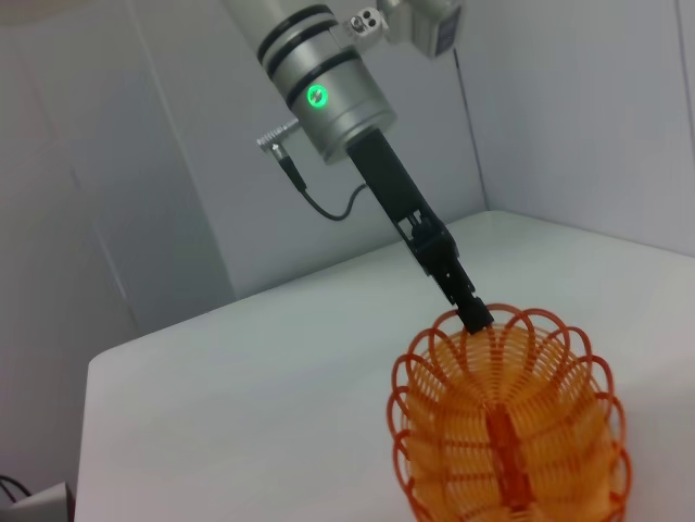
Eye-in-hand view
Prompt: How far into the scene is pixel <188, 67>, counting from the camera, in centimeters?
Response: That's 81.5 cm.

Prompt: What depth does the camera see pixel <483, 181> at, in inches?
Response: Pixel <483, 181> sits about 38.0 in away.

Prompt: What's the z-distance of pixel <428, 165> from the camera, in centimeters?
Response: Roughly 94.0 cm.

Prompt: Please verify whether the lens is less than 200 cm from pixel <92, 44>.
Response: yes

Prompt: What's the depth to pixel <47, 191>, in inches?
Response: Roughly 44.1 in.

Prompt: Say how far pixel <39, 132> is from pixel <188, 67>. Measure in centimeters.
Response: It's about 41.8 cm.

